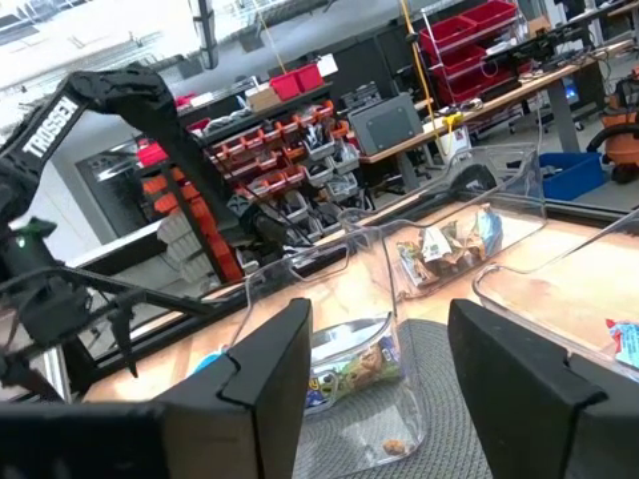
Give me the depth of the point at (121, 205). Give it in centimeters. About 466.3 centimeters from the camera.
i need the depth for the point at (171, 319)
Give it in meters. The depth is 0.806 meters.
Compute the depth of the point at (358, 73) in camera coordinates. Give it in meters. Its depth is about 4.831 meters.
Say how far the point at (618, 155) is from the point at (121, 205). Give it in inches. Somewhere around 176.0 inches.
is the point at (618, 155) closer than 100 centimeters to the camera no
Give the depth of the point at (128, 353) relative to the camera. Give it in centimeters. About 53.9 centimeters from the camera.
